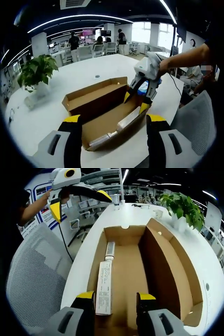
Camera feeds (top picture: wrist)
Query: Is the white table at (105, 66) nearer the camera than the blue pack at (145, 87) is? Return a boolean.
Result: false
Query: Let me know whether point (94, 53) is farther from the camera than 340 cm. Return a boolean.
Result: false
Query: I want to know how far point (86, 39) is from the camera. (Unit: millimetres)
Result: Roughly 2807 mm from the viewpoint.
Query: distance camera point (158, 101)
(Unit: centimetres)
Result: Depth: 37.5 cm.
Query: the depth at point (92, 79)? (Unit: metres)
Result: Roughly 0.559 m.
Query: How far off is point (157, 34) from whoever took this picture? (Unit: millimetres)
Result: Approximately 3398 mm.
